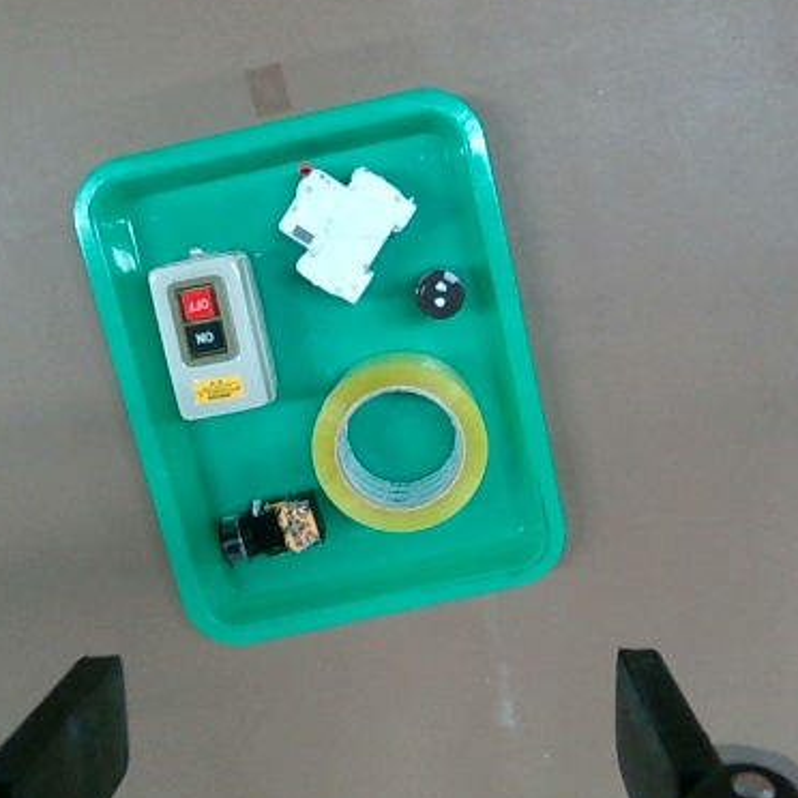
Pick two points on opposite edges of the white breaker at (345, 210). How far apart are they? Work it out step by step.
Physical size ≈ 7.5 cm
Edge pixels: (304, 275), (370, 172)
Size in the image = √((370 − 304)² + (275 − 172)²) = 122 px
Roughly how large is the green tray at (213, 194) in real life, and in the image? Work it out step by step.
Physical size ≈ 32.8 cm
Edge pixels: (267, 125), (376, 613)
Size in the image = √((376 − 267)² + (613 − 125)²) = 500 px
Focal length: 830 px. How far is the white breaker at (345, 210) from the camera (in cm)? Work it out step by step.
Depth = focal length × physical size / size in the image = 830 × 7.5 / 122 = 51.0 cm
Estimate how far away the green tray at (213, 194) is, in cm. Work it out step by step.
Depth = focal length × physical size / size in the image = 830 × 32.8 / 500 = 54.4 cm
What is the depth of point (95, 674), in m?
0.140
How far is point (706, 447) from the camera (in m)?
0.578
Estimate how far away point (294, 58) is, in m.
0.530
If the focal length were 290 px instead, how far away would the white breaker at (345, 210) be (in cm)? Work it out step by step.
Depth = focal length × physical size / size in the image = 290 × 7.5 / 122 = 17.8 cm
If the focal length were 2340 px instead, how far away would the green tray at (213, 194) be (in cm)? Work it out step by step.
Depth = focal length × physical size / size in the image = 2340 × 32.8 / 500 = 153.5 cm
